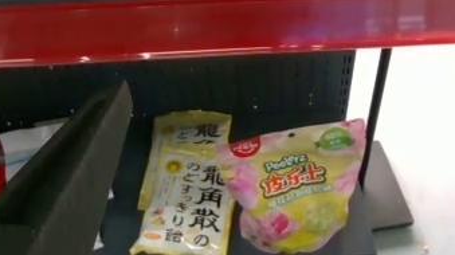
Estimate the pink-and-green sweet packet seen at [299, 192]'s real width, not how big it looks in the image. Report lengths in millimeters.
Best guess: 157 millimeters.

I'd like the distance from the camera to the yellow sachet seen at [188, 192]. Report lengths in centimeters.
Somewhere near 66 centimeters.

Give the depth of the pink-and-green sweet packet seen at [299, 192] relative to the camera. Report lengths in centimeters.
The depth is 56 centimeters.

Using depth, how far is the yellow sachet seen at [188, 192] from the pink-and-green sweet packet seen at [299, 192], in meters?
Best guess: 0.19 meters.

